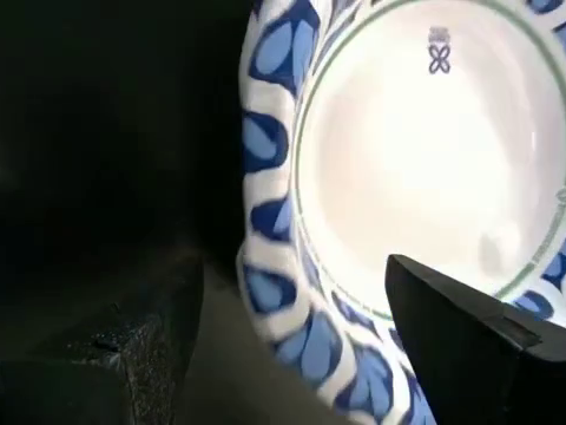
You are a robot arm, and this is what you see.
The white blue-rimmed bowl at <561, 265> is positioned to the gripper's right.
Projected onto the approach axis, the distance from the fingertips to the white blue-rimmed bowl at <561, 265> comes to 5.1 cm.
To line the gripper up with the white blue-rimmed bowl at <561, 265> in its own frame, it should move 11.7 cm to the right and 2.5 cm down.
